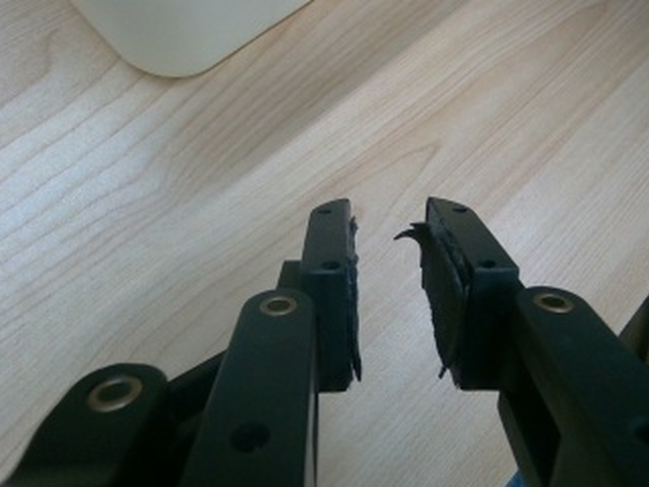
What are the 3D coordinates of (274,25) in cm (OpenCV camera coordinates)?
(-2.1, -9.6, 19.5)

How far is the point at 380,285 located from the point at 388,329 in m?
0.019

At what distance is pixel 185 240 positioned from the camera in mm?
174

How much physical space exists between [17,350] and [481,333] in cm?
15.6

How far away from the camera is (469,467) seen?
176mm

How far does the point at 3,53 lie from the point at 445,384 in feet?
0.708

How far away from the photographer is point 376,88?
0.200 m

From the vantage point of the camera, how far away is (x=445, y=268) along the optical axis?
0.092m

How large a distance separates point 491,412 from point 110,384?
0.535 feet

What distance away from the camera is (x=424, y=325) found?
0.602ft

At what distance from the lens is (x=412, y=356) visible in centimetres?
18.0

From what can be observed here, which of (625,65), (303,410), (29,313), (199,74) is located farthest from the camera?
(625,65)

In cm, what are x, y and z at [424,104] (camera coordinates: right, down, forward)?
(4.7, -6.5, 20.3)

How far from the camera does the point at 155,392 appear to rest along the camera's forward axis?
0.206ft

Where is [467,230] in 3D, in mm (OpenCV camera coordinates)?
(31, -3, 93)

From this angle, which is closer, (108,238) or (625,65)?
(108,238)

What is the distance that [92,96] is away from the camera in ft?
0.584

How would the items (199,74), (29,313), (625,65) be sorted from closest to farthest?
(29,313) → (199,74) → (625,65)

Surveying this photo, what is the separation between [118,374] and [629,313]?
0.224 metres

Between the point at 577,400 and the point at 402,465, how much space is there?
137 millimetres

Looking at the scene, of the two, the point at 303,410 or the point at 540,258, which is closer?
the point at 303,410

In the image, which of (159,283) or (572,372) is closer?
(572,372)

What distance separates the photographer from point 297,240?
181 mm
